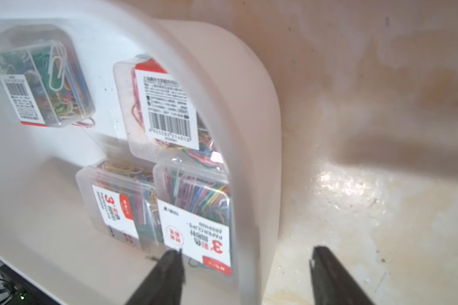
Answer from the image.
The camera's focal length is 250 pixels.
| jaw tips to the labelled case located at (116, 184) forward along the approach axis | 6.6 cm |
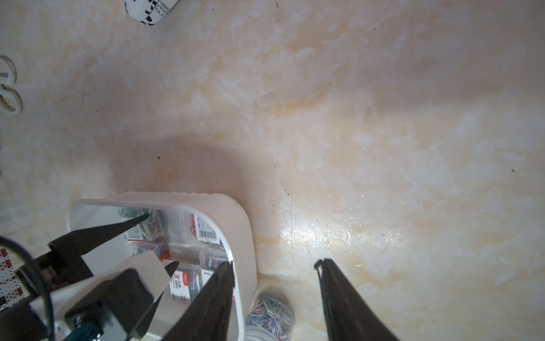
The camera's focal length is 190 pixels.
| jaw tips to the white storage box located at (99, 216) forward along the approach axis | 14.7 cm |
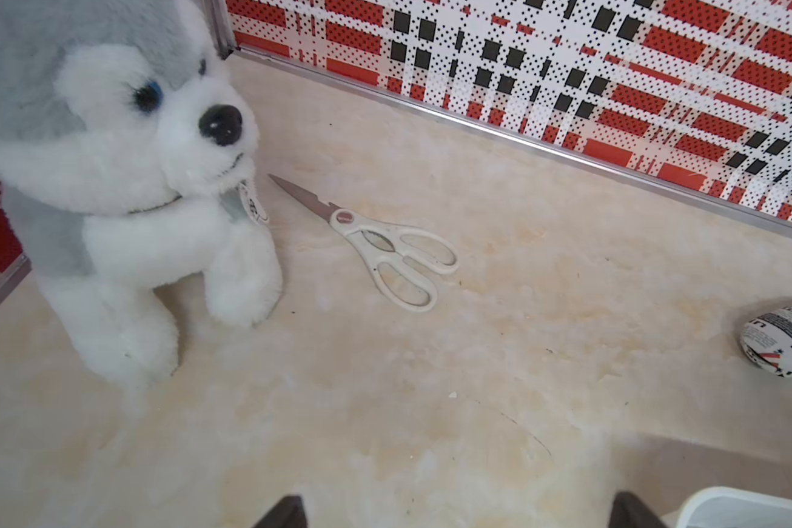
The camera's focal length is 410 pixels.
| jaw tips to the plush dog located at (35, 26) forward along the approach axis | 10.0 cm |
